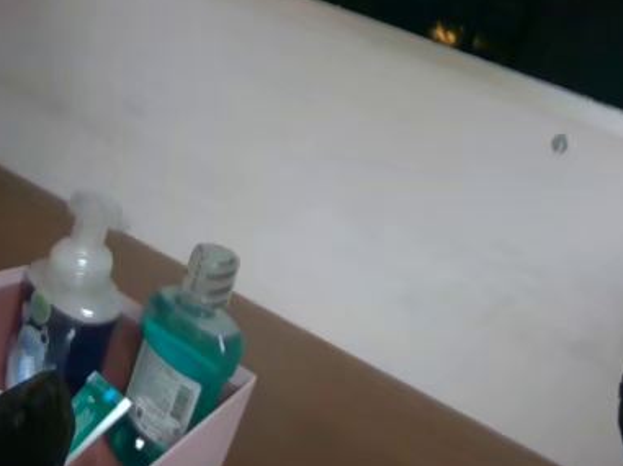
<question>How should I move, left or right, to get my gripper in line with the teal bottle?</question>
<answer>left</answer>
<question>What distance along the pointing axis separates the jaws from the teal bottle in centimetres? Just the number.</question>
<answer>19.3</answer>
